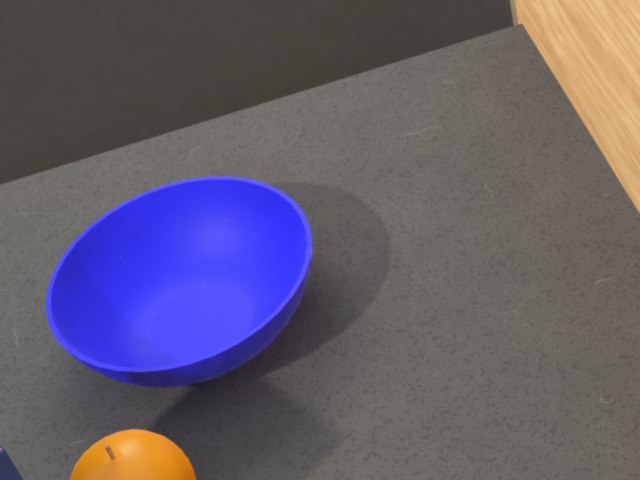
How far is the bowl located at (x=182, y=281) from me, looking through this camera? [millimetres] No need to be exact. 836 mm.
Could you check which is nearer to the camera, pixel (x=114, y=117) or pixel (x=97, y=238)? Pixel (x=97, y=238).
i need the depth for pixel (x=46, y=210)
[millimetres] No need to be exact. 936 mm.
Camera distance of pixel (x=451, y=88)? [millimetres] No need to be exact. 932 mm.
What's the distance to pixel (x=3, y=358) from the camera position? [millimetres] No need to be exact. 830 mm.
